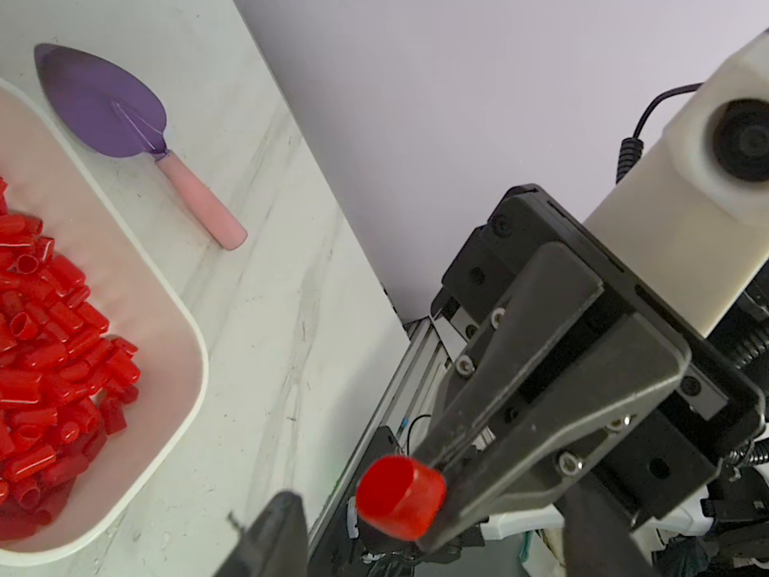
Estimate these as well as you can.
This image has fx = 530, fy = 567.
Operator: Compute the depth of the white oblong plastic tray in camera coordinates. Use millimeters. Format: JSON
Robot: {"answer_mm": 370}
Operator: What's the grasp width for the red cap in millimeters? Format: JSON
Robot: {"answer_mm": 16}
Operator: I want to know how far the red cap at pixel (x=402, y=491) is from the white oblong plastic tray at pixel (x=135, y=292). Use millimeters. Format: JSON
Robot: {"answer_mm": 341}
